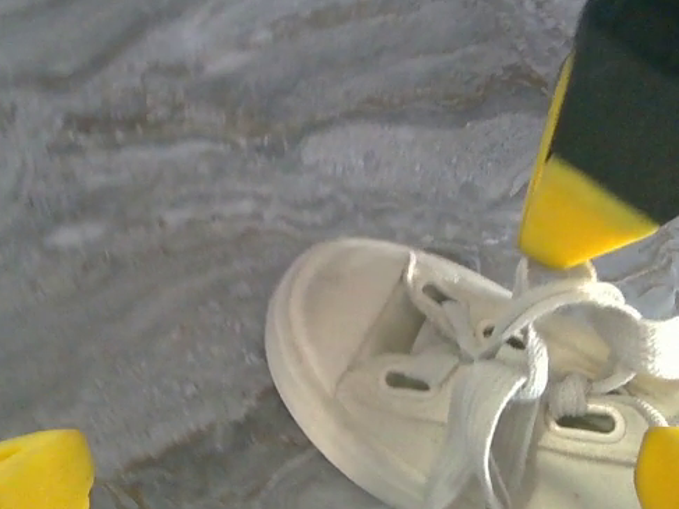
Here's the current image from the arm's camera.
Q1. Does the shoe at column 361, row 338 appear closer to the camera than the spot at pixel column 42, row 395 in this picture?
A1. yep

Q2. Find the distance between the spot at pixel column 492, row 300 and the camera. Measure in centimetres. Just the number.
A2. 21.6

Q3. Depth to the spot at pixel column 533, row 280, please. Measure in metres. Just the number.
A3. 0.178

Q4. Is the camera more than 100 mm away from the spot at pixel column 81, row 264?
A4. yep

